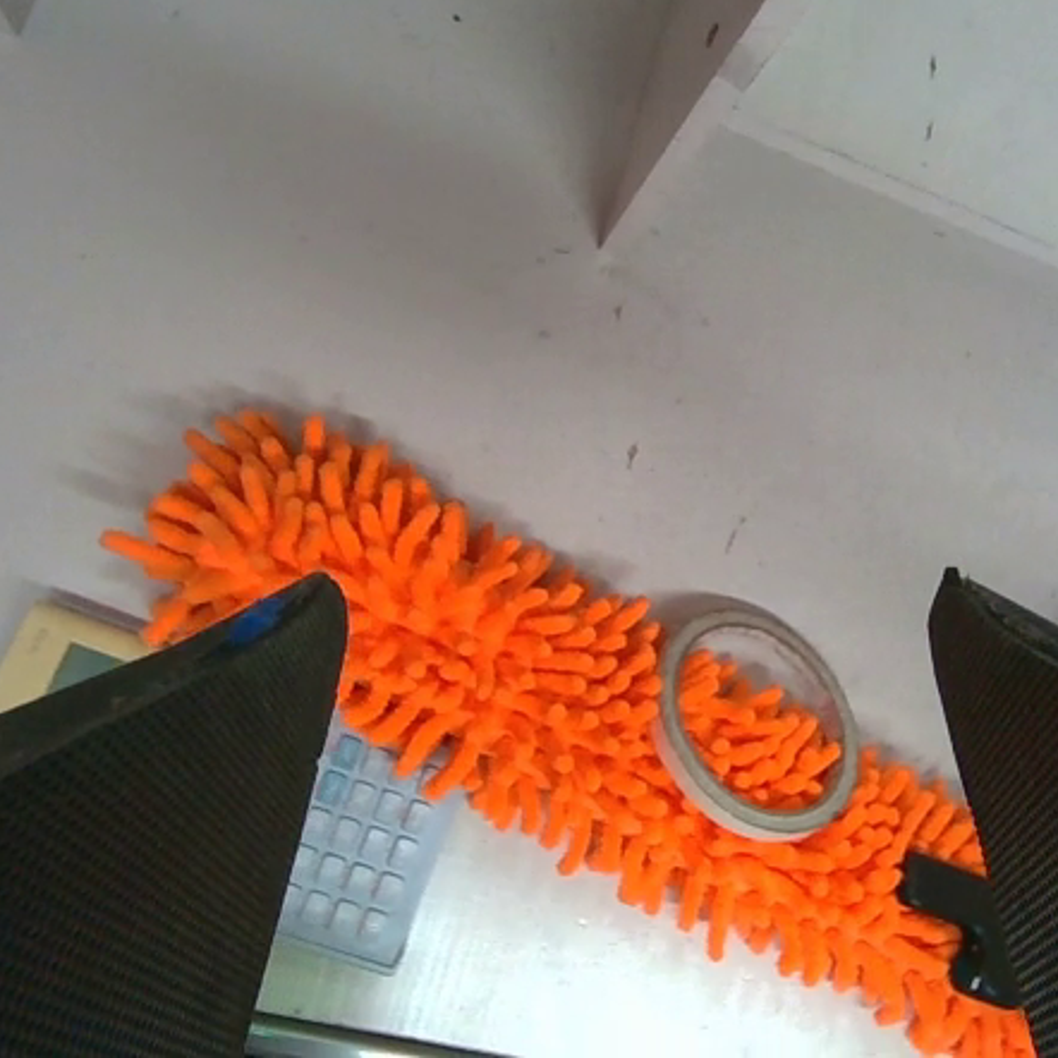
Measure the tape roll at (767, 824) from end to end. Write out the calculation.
Actual size ≈ 9.0 cm
Opposite edges: (685, 623), (820, 826)
Size in pixels = √((820 - 685)² + (826 - 623)²) = 244 px
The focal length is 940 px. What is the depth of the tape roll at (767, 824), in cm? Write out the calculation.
Depth = focal length · actual size / size in pixels = 940 · 9.0 / 244 = 34.7 cm
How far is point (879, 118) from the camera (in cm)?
31.0
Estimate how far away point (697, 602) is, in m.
0.396
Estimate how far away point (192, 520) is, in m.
0.314
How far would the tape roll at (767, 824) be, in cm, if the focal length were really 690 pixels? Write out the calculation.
Depth = focal length · actual size / size in pixels = 690 · 9.0 / 244 = 25.5 cm
